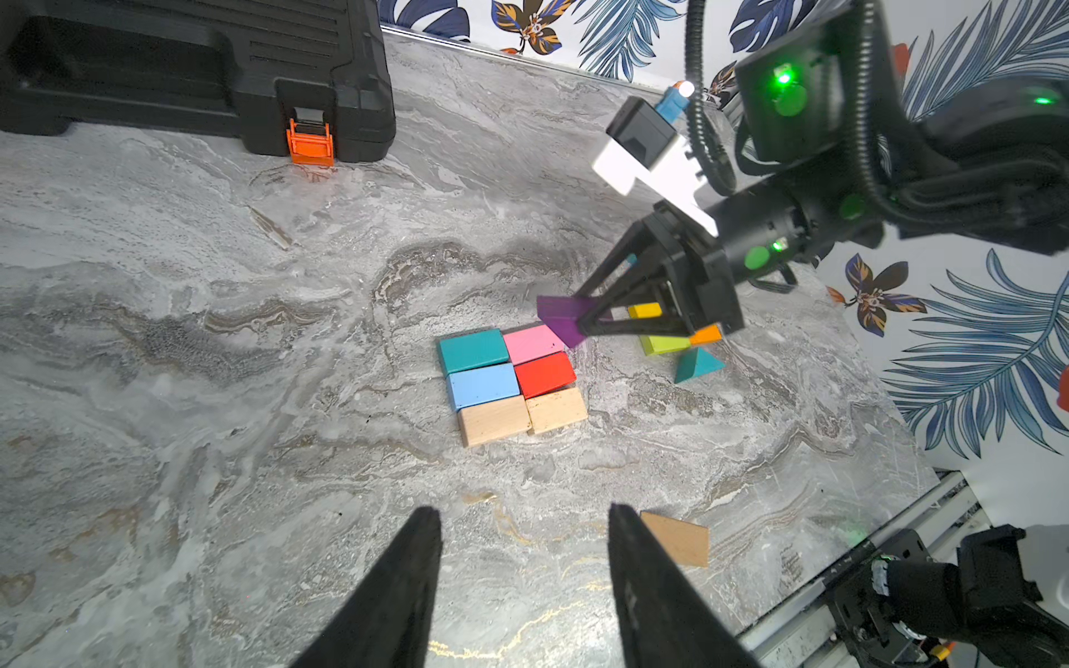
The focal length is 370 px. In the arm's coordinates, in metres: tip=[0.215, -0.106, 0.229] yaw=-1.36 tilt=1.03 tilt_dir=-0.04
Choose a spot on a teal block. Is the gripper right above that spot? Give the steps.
Teal block: at (469, 351)
Going straight down, the gripper lands at: (412, 535)
Error right in the picture ≈ 0.029 m
Error up in the picture ≈ 0.135 m
Picture right, in the arm's axes = (cos(yaw), sin(yaw)) = (cos(-1.36), sin(-1.36)) = (0.209, -0.978)
Picture up, in the arm's axes = (-sin(yaw), cos(yaw)) = (0.978, 0.209)
Move = error right × picture right + error up × picture up = 0.029 × (0.209, -0.978) + 0.135 × (0.978, 0.209) = (0.138, 0.000) m
New position = tip + move = (0.215, -0.106) + (0.138, 0.000) = (0.353, -0.106) m
Length of the move = √(0.138² + 0.000²) = 0.138 m
Lined up (within 0.02 m)? 0.138 ≥ 0.02, so no
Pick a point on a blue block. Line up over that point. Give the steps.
Blue block: at (488, 383)
Going straight down, the gripper lands at: (412, 535)
Error right in the picture ≈ 0.047 m
Error up in the picture ≈ 0.110 m
Picture right, in the arm's axes = (cos(yaw), sin(yaw)) = (cos(-1.36), sin(-1.36)) = (0.209, -0.978)
Picture up, in the arm's axes = (-sin(yaw), cos(yaw)) = (0.978, 0.209)
Move = error right × picture right + error up × picture up = 0.047 × (0.209, -0.978) + 0.110 × (0.978, 0.209) = (0.117, -0.023) m
New position = tip + move = (0.215, -0.106) + (0.117, -0.023) = (0.332, -0.129) m
Length of the move = √(0.117² + (-0.023)²) = 0.119 m
Already lined up (within 0.02 m)? 0.119 ≥ 0.02, so no
